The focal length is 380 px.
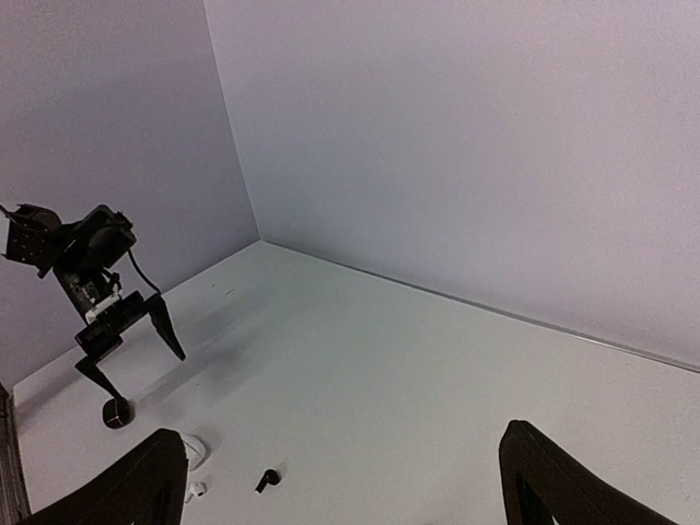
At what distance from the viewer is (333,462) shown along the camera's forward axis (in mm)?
374

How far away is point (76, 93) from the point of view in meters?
0.560

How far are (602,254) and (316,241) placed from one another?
0.576 meters

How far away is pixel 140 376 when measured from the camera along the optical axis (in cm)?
54.3

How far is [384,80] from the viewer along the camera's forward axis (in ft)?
1.715

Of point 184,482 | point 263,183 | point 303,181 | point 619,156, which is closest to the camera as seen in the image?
point 184,482

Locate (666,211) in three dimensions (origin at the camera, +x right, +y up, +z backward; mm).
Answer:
(391, 62, -333)

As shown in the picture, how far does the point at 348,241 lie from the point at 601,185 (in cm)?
48.7

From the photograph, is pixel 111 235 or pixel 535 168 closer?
pixel 111 235

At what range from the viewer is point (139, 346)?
62.1 cm

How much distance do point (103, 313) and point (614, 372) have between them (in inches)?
25.26

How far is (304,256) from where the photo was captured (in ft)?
2.726

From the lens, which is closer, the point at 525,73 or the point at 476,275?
the point at 525,73

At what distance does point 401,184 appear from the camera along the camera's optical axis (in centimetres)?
60.1

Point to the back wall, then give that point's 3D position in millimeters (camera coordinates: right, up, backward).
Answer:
[459, 131], at (164, 183, -485)

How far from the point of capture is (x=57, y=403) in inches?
19.62

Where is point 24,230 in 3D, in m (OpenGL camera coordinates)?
(-0.371, 0.039, -0.329)

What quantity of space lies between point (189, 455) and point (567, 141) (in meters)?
0.605
